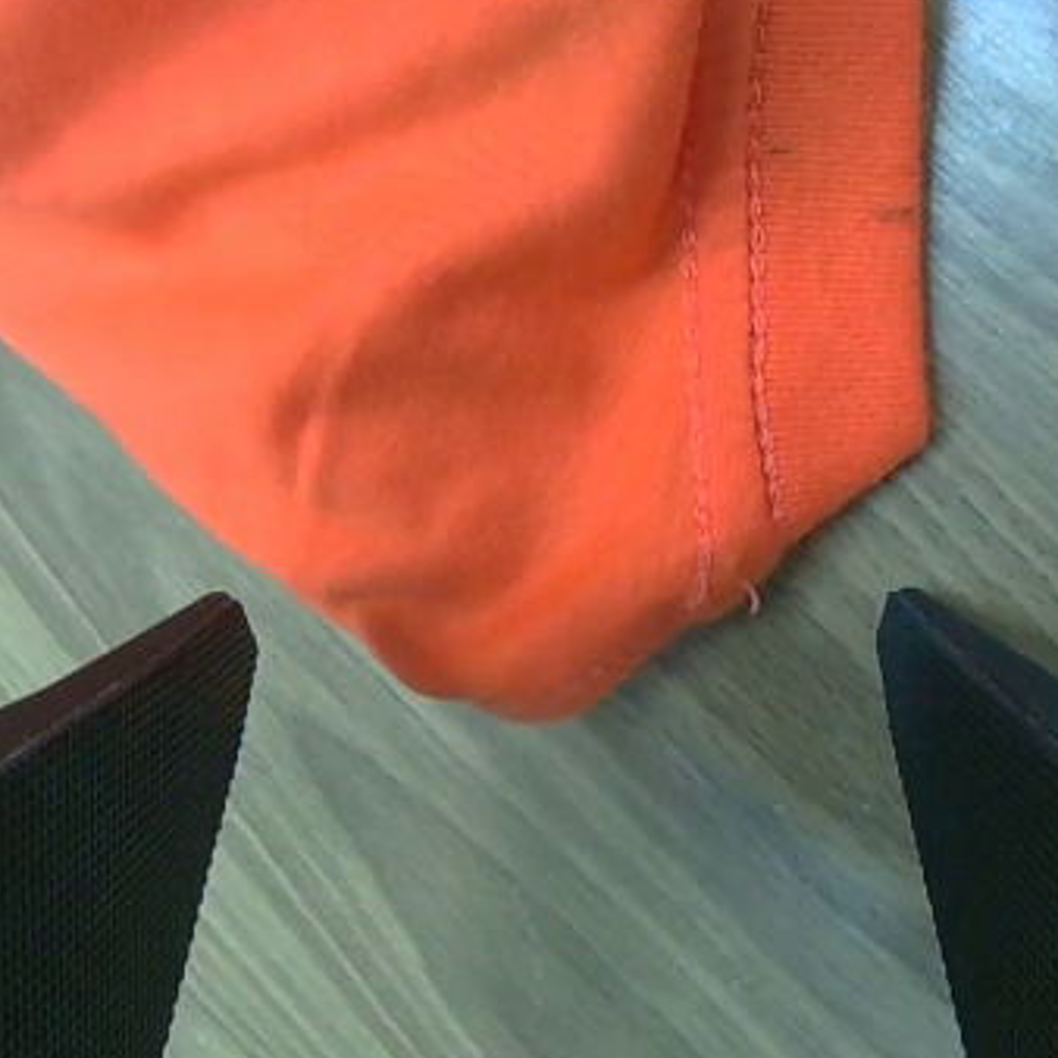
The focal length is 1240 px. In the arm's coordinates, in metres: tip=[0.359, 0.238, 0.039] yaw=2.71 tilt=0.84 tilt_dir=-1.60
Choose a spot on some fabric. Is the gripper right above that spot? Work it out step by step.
Fabric: at (399, 92)
Where the gripper would land: (577, 614)
Offset right in the image ≈ -0.013 m
Offset up in the image ≈ 0.061 m
Image right, in the arm's axes = (cos(yaw), sin(yaw)) = (cos(2.71), sin(2.71)) = (-0.908, 0.418)
Image up, in the arm's axes = (-sin(yaw), cos(yaw)) = (-0.418, -0.908)
Move = offset right × image right + offset up × image up = -0.013 × (-0.908, 0.418) + 0.061 × (-0.418, -0.908) = (-0.014, -0.061) m
Target = tip + move = (0.359, 0.238) + (-0.014, -0.061) = (0.345, 0.177) m
Distance to move = √((-0.014)² + (-0.061)²) = 0.063 m
Lined up (within 0.02 m)? 0.063 ≥ 0.02, so no
